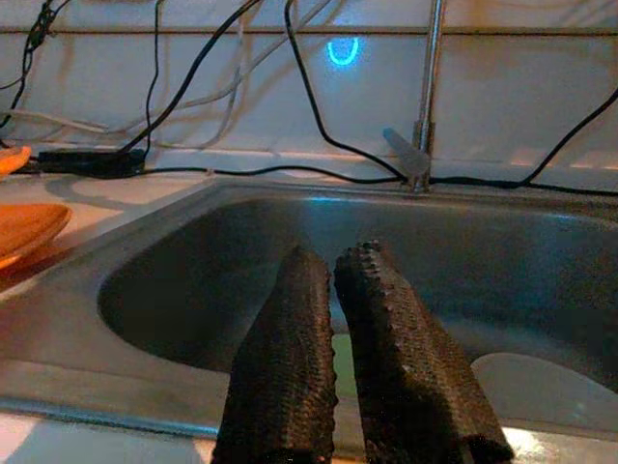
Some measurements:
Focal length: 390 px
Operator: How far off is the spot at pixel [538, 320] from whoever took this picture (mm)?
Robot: ~451 mm
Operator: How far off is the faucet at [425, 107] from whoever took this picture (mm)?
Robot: ~479 mm
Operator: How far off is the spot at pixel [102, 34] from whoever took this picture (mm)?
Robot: ~564 mm
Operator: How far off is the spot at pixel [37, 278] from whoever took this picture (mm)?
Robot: ~218 mm
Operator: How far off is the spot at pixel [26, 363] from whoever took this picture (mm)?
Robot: ~149 mm
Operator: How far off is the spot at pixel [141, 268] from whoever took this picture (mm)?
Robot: ~281 mm
